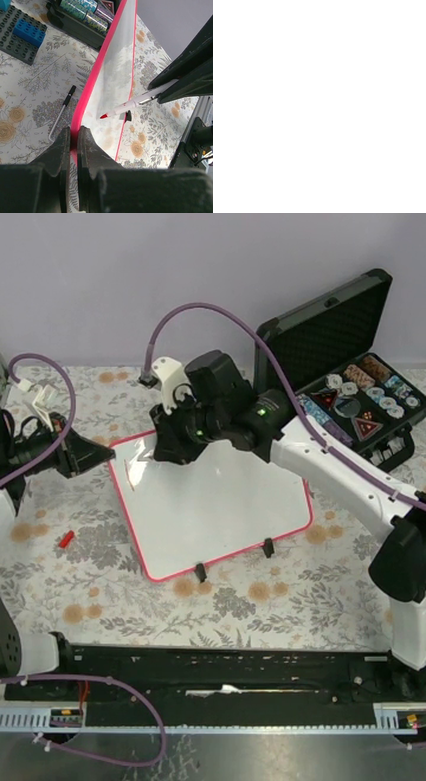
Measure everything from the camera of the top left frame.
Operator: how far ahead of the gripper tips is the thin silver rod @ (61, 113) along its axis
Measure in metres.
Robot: approx. 0.171 m
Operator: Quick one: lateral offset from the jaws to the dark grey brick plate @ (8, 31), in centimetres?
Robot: left 15.1 cm
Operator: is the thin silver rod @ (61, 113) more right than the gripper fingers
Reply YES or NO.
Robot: NO
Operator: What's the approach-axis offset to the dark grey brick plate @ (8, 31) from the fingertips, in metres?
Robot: approx. 0.305 m
